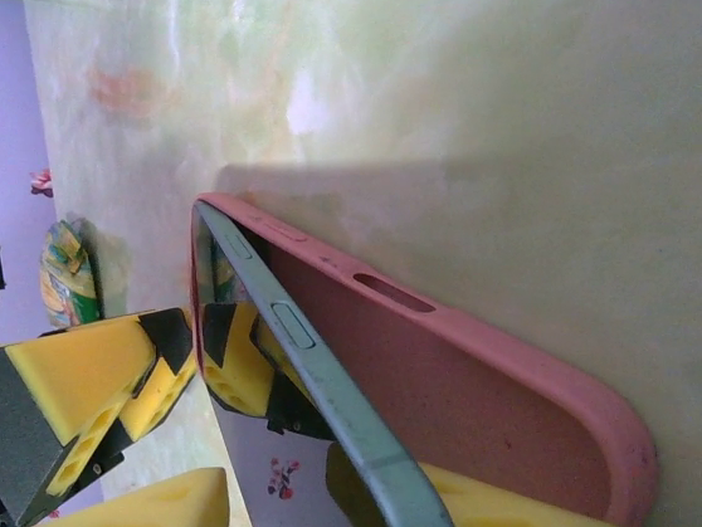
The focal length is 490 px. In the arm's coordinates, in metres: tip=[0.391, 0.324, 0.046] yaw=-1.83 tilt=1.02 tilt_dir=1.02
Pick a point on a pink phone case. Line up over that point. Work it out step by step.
Pink phone case: pixel (484, 408)
Where the gripper would land: (424, 444)
Gap right in the image ≈ 0.016 m
Gap up in the image ≈ 0.015 m
Image right, in the arm's axes = (cos(yaw), sin(yaw)) = (cos(-1.83), sin(-1.83)) = (-0.256, -0.967)
Image up, in the arm's axes = (-sin(yaw), cos(yaw)) = (0.967, -0.256)
Move = gap right · image right + gap up · image up = 0.016 · (-0.256, -0.967) + 0.015 · (0.967, -0.256) = (0.010, -0.019) m
New position = tip + move = (0.391, 0.324) + (0.010, -0.019) = (0.401, 0.305) m
Distance to move = √(0.010² + (-0.019)²) = 0.021 m
Lined up before the move (within 0.02 m)? 0.021 ≥ 0.02, so no
